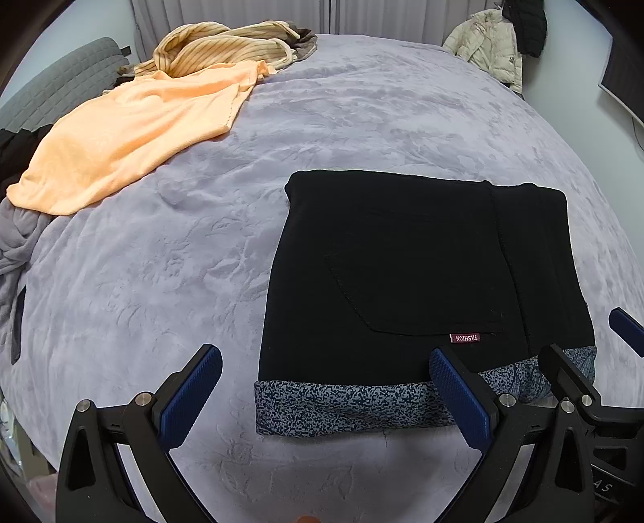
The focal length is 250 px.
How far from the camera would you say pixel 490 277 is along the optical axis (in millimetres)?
142

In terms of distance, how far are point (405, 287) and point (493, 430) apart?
3.98 inches

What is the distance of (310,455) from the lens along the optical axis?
0.436 ft

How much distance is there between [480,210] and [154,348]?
0.981ft

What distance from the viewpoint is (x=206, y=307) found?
192 millimetres

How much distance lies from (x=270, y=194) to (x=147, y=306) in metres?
0.173

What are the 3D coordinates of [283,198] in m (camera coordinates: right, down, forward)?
(-0.041, -0.078, 0.248)

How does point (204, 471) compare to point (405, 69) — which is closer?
point (204, 471)

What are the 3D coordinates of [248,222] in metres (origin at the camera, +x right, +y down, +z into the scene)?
(-0.074, -0.051, 0.234)

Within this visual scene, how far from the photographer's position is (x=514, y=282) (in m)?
0.138

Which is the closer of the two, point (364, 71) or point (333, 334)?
point (333, 334)

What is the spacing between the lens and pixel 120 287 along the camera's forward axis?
20.6 centimetres

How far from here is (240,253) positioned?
8.55 inches

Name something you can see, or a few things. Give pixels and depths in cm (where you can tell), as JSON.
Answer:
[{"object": "lilac bedspread", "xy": [169, 281], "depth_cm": 20.7}, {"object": "black pants", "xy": [403, 274], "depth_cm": 14.8}, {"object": "speckled blue lining band", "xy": [342, 406]}, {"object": "grey quilted headboard", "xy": [60, 84]}, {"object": "orange garment", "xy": [133, 136], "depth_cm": 31.5}]

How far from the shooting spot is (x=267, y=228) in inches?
9.04

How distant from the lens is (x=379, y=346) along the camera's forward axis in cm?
12.7

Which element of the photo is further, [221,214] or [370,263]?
[221,214]

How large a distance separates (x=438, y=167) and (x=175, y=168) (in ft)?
1.178
